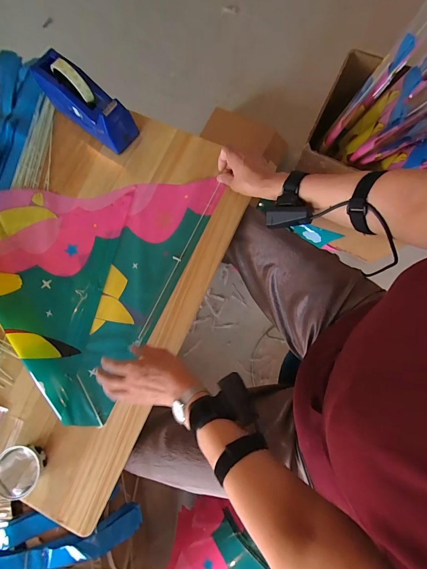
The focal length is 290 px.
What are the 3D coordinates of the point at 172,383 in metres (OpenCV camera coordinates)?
(-0.062, 0.149, 0.430)

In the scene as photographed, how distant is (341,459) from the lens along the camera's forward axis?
0.692 ft

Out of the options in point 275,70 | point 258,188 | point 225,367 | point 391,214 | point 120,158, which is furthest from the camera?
point 275,70

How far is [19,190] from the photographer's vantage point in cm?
61.0

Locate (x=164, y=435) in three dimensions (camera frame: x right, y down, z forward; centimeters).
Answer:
(-8.9, 27.6, 52.1)

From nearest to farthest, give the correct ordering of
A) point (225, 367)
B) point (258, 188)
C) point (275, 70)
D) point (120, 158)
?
point (258, 188)
point (120, 158)
point (225, 367)
point (275, 70)

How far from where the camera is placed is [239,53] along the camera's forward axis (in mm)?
1289

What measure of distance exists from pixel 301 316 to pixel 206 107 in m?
1.436

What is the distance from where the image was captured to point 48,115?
64.4 cm

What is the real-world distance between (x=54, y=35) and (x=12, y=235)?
5.093 ft

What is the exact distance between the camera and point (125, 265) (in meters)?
0.581

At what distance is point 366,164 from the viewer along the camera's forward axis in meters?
0.681

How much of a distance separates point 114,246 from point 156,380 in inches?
11.65

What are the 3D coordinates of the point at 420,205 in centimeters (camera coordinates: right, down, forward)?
(24.4, -9.3, 33.7)

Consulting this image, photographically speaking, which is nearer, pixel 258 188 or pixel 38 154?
pixel 258 188

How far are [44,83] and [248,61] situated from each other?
1.105 m

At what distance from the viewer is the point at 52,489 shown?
20.02 inches

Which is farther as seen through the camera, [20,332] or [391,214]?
[20,332]

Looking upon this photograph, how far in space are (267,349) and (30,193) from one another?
860 mm

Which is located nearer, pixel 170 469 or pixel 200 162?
pixel 170 469

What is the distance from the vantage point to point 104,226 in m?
0.594

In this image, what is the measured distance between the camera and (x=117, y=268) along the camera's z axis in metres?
0.581

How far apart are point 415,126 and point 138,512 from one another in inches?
43.50
